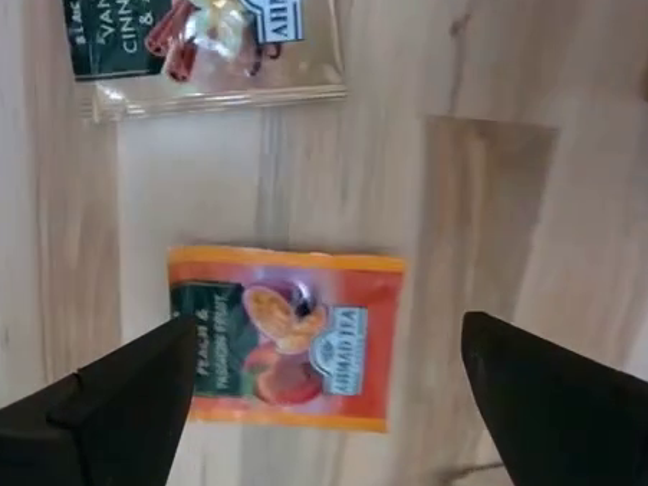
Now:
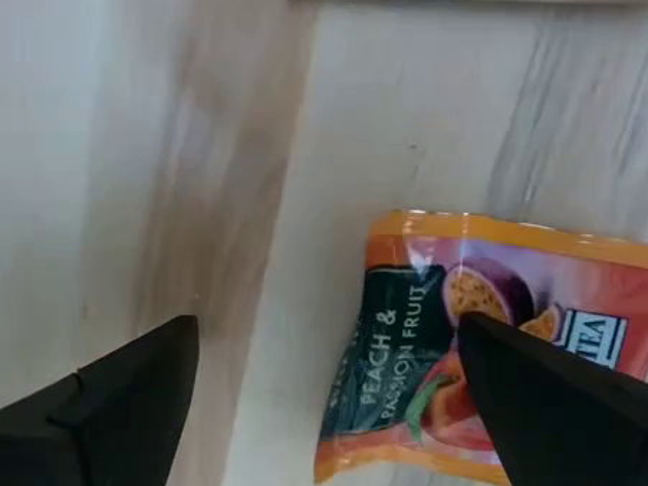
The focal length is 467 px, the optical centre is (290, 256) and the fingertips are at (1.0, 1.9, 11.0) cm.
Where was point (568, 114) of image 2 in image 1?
[296, 170]
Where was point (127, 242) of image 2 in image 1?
[25, 287]
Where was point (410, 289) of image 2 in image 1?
[215, 298]
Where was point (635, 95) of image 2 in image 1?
[338, 154]
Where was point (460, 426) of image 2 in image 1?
[277, 389]
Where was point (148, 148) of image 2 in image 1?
[26, 231]
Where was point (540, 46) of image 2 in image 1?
[265, 132]
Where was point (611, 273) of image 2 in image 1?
[354, 278]
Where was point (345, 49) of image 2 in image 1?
[139, 149]
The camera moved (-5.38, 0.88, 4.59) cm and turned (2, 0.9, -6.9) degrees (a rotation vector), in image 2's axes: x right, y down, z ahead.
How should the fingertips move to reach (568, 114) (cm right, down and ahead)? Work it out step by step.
Same point in image 1: (296, 170)
Lens distortion: small
With the camera's turn undone = (296, 170) rotated by (-2, -0.9, 6.9) degrees = (298, 188)
Parallax in x = 298 - 568 = -270 px
Pixels from centre = 298 - 290 = 8 px
Depth = (focal length * move right - pixels from centre * move ahead) / parallax = (467 * (-5.38) - 8 * 4.59) / (-270) = (-2512.46 - 36.72) / (-270) = -2549.18 / (-270) = 9.4 cm
Right of the camera = (x - centre x) * depth / focal length = (568 - 290) * 9.4 / 467 = 5.6 cm
Down from the camera = (y - centre y) * depth / focal length = (114 - 256) * 9.4 / 467 = -2.9 cm
From the fingertips = (right, down, depth) - fingertips = (5.6, -2.9, 9.4) - (1.0, 1.9, 11.0) = (4.6, -4.8, -1.6) cm
If I closed now, would that point be between the fingertips? no
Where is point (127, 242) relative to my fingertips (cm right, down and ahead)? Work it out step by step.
Same point in image 1: (25, 287)
Lens distortion: small
With the camera's turn undone = (25, 287) rotated by (-2, -0.9, 6.9) degrees = (12, 271)
Parallax in x = 12 - 127 = -115 px
Pixels from centre = 12 - 290 = -278 px
Depth = (focal length * move right - pixels from centre * move ahead) / parallax = (467 * (-5.38) - (-278) * 4.59) / (-115) = (-2512.46 - (-1276.02)) / (-115) = -1236.44 / (-115) = 10.8 cm
Right of the camera = (x - centre x) * depth / focal length = (127 - 290) * 10.8 / 467 = -3.8 cm
Down from the camera = (y - centre y) * depth / focal length = (242 - 256) * 10.8 / 467 = -0.3 cm
From the fingertips = (right, down, depth) - fingertips = (-3.8, -0.3, 10.8) - (1.0, 1.9, 11.0) = (-4.8, -2.2, -0.2) cm
If I closed now, would that point be between the fingertips? no
